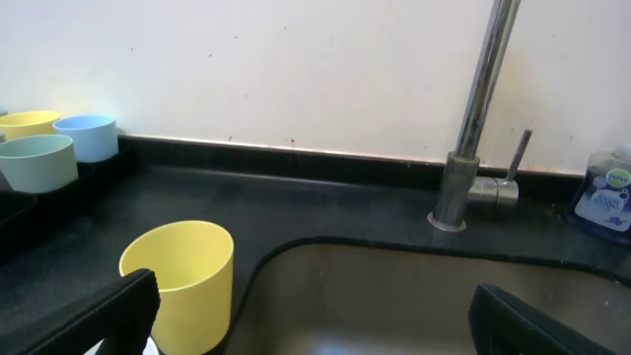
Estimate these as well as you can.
If the arm must stay on the far side of the yellow cup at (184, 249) from the faucet, which side of the yellow cup should it be on, left or right? left
If you guide a person sharing the camera's view toward the faucet by clock directions, with 12 straight ahead, is it closer to 3 o'clock or 9 o'clock? 3 o'clock
If a wipe transition reveals the image starting from the left edge, is the gripper revealed before or after the yellow cup? after
If your eyes travel up the frame, which of the faucet or the yellow cup is the final one they meet? the faucet
With pixel rows counted downward from the top edge, which has the smaller row number, the faucet or the yellow cup? the faucet
